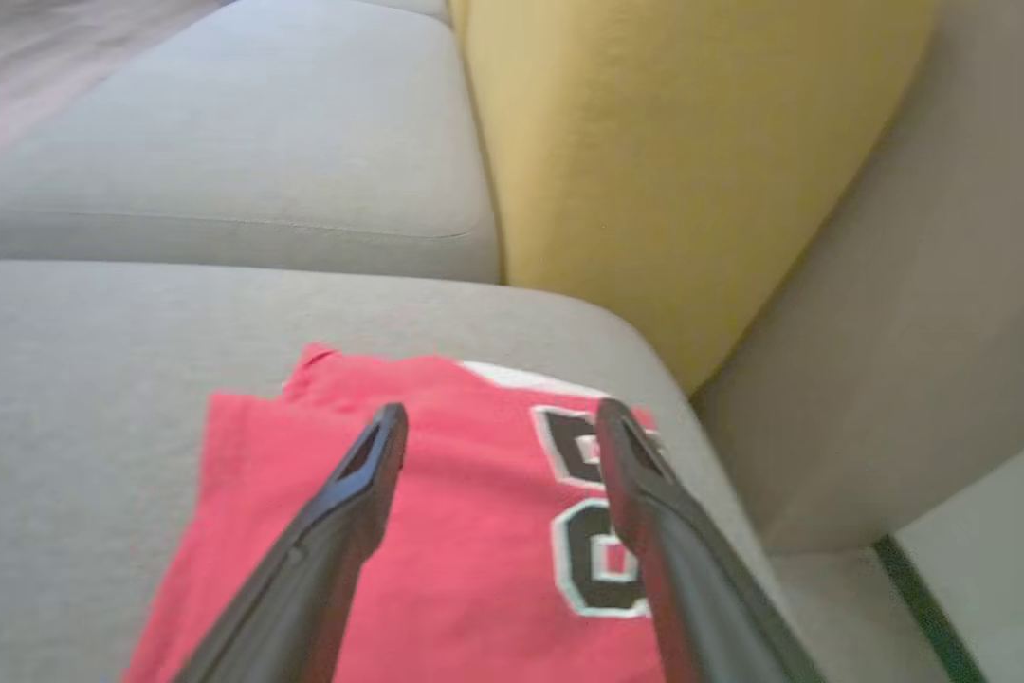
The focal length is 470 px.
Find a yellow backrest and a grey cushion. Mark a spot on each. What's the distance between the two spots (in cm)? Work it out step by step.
Yellow backrest: at (681, 115), depth ≈ 37.1 cm
Grey cushion: at (268, 150), depth ≈ 51.8 cm
Gap in the image plane ≈ 40.6 cm
Depth gap = 51.8 − 37.1 = 14.7 cm
Total distance = √(gap in the image plane² + depth gap²) = √(40.6² + 14.7²) = 43.2 cm
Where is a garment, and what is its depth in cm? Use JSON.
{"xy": [500, 599], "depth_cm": 16.1}
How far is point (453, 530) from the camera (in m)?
0.176
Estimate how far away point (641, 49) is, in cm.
34.7
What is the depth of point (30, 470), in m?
0.204
